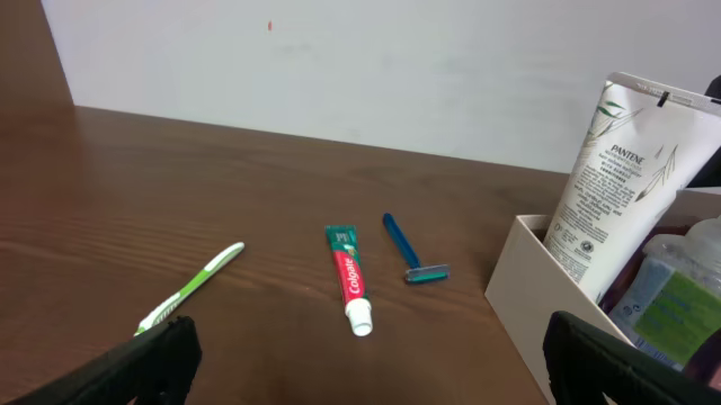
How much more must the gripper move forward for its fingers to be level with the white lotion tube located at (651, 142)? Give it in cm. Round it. approx. 13cm
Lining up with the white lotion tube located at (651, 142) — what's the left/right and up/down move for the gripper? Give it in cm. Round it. 17cm right, 1cm up
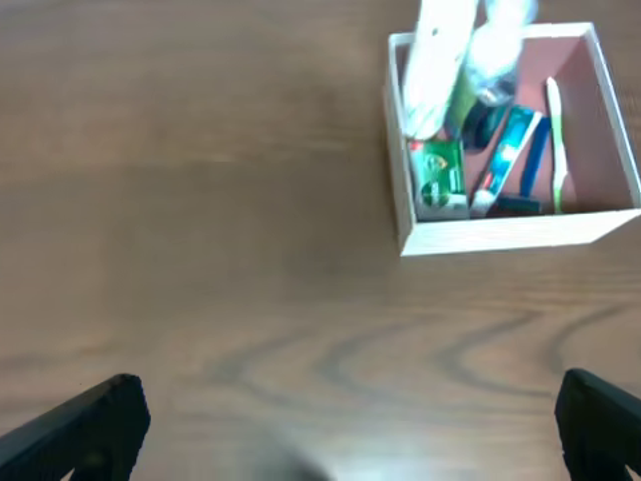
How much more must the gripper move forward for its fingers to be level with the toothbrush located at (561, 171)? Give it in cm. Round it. approx. 37cm
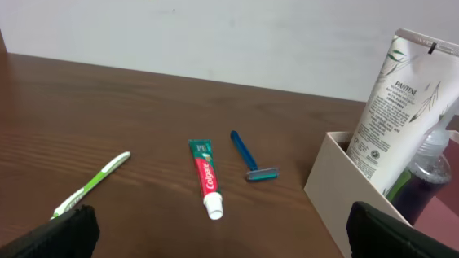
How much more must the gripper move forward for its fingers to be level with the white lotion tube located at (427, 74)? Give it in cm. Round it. approx. 13cm
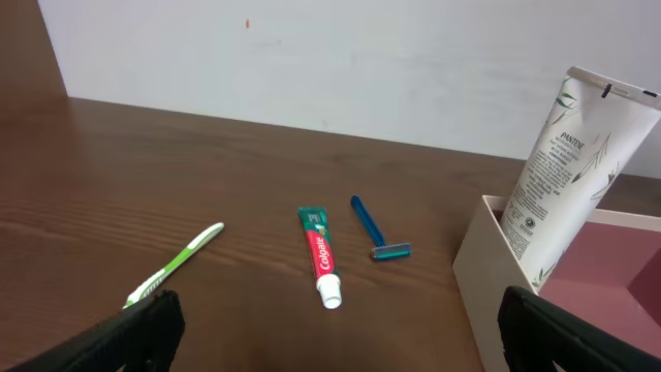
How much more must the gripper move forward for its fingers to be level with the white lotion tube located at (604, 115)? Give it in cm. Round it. approx. 13cm
